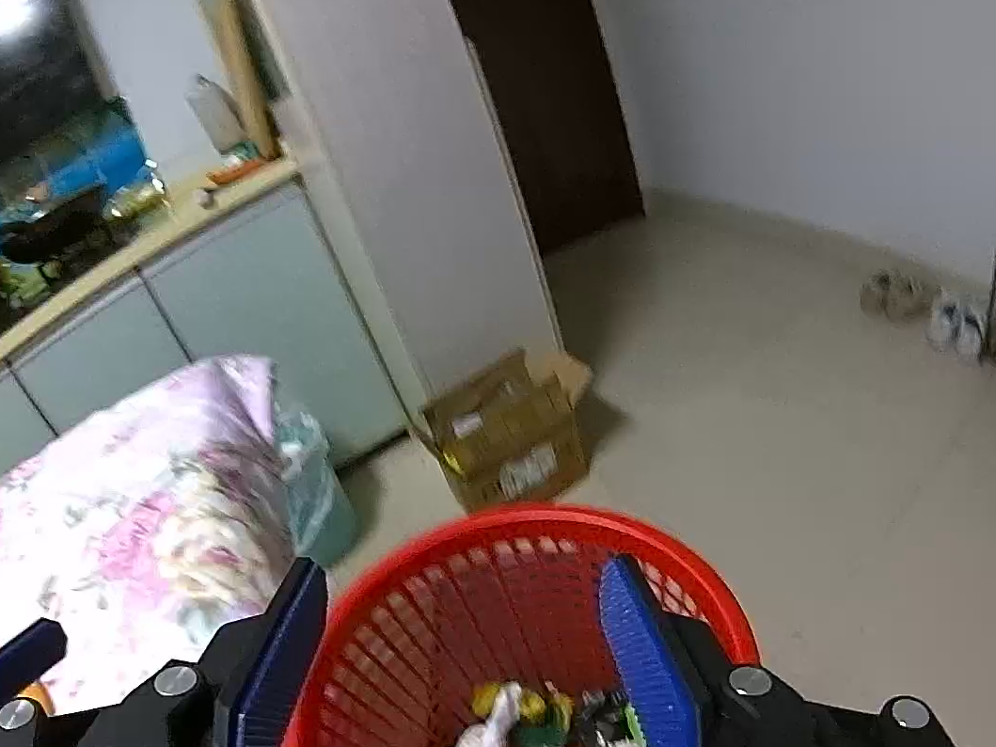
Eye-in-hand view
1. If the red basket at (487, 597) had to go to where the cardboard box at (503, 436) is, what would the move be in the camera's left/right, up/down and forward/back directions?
0.060 m right, 0.078 m up, 0.758 m forward.
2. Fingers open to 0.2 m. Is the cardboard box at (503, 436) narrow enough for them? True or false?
False.
